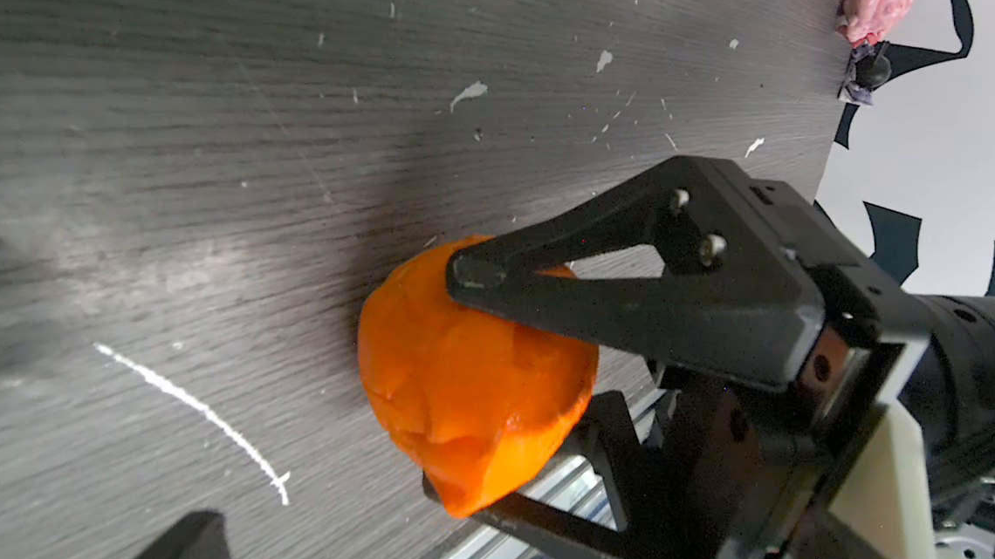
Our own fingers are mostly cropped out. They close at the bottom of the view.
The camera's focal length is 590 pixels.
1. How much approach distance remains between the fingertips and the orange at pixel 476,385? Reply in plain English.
Ignoring sideways offset, the orange at pixel 476,385 is ahead of the fingertips along the approach axis by 4.3 cm.
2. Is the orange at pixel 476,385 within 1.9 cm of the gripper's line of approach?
Yes
